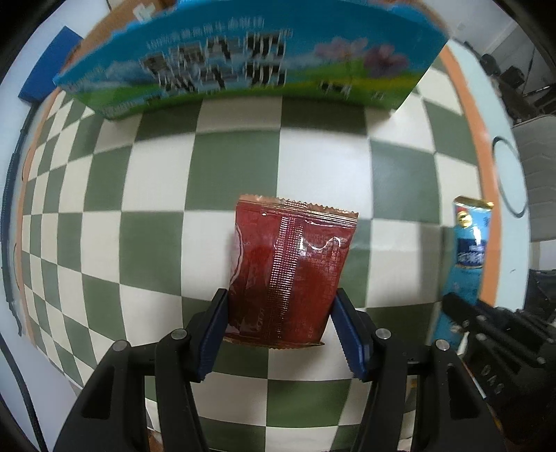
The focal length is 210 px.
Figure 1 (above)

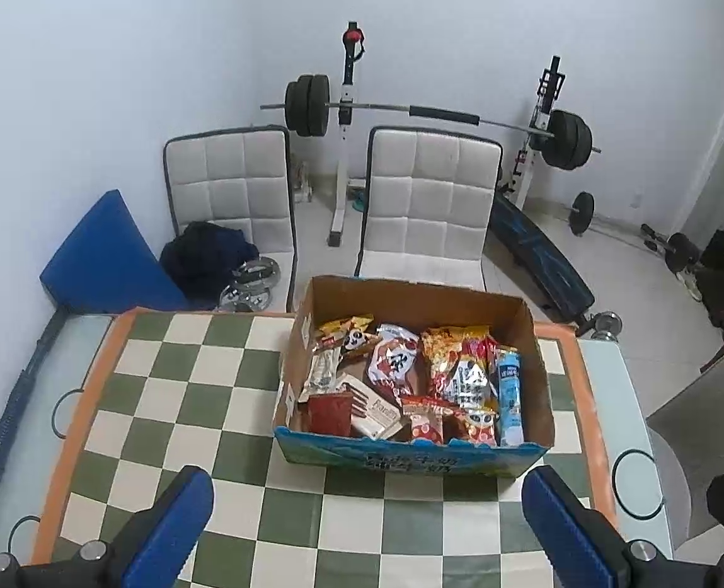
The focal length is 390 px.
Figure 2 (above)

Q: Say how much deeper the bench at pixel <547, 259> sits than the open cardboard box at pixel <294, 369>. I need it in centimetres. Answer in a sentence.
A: Compared with the open cardboard box at pixel <294, 369>, the bench at pixel <547, 259> is farther from the lens by 124.5 cm.
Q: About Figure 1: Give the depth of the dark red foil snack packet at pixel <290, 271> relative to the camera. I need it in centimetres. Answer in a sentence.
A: The dark red foil snack packet at pixel <290, 271> lies at roughly 10.3 cm from the camera.
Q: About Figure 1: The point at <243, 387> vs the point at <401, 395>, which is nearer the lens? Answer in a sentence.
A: Between the point at <401, 395> and the point at <243, 387>, the nearer to the camera turns out to be the point at <401, 395>.
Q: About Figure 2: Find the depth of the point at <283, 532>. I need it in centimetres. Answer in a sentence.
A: The camera is separated from the point at <283, 532> by 40.4 cm.
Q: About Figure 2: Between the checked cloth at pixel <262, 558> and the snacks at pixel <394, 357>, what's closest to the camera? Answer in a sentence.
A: The checked cloth at pixel <262, 558> and the snacks at pixel <394, 357> differ in depth, and the closer of them is the checked cloth.
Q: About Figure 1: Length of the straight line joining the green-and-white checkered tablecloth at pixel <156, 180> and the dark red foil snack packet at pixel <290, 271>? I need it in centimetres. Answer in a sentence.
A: In the real scene, the green-and-white checkered tablecloth at pixel <156, 180> and the dark red foil snack packet at pixel <290, 271> are separated by 14.9 cm, point to point.
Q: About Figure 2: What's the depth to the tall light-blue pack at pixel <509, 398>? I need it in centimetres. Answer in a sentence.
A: The range from the camera to the tall light-blue pack at pixel <509, 398> is 48.2 cm.
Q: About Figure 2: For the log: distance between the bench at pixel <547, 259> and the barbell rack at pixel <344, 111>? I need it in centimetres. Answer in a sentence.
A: The straight-line distance between the bench at pixel <547, 259> and the barbell rack at pixel <344, 111> is 119.4 cm.
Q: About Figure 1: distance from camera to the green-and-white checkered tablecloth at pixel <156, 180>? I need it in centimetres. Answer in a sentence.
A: The image puts the green-and-white checkered tablecloth at pixel <156, 180> at a depth of 16.7 cm.
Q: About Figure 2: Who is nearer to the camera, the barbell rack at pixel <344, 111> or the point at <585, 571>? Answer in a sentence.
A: Between the barbell rack at pixel <344, 111> and the point at <585, 571>, the lens is nearest to the point at <585, 571>.
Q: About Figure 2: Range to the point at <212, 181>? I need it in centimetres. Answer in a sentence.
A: The camera is separated from the point at <212, 181> by 109.1 cm.
